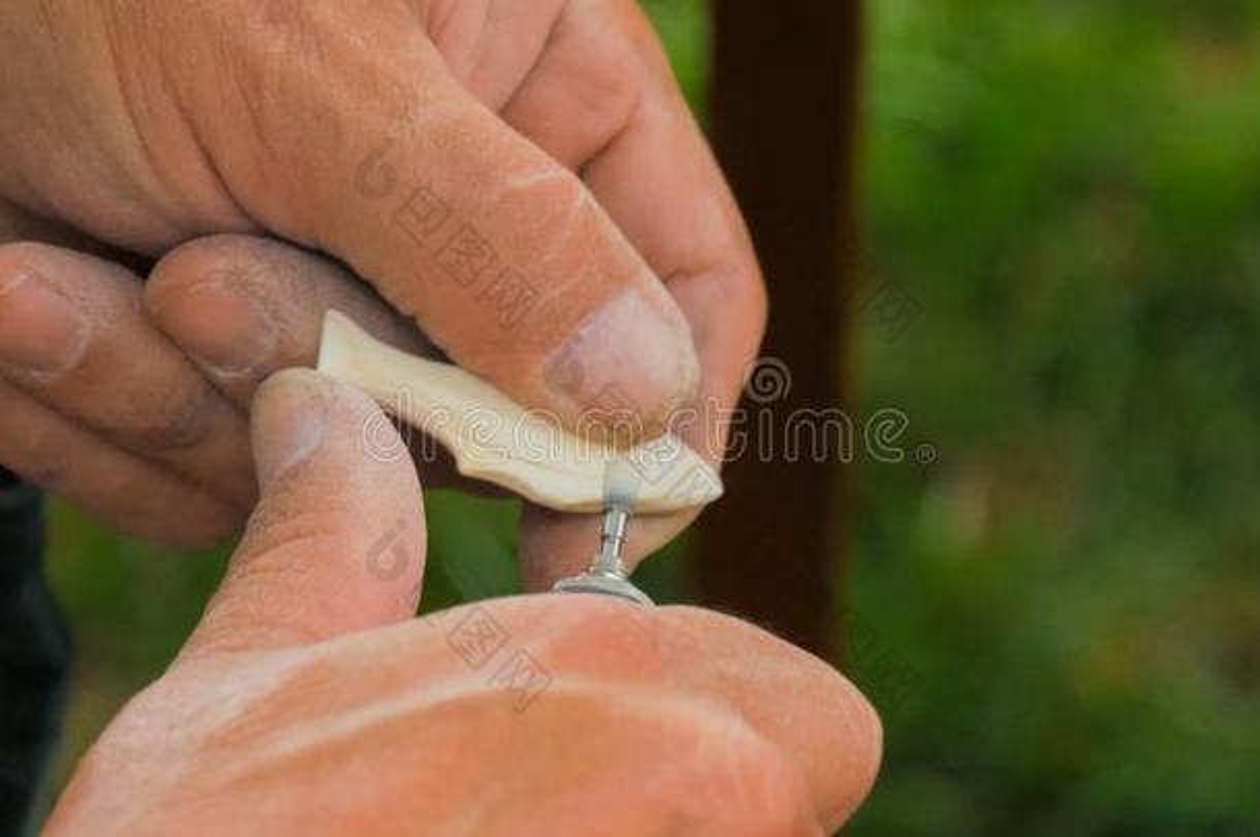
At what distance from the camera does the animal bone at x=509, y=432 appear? 37.7 centimeters.
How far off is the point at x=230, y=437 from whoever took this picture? 40.7 centimeters.
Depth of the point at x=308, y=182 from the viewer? 37.6 centimeters.
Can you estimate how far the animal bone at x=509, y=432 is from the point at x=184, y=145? 5.1 centimeters.
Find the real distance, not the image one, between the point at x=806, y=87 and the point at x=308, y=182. 10.9 centimeters.
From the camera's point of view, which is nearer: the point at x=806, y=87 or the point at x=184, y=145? The point at x=184, y=145.
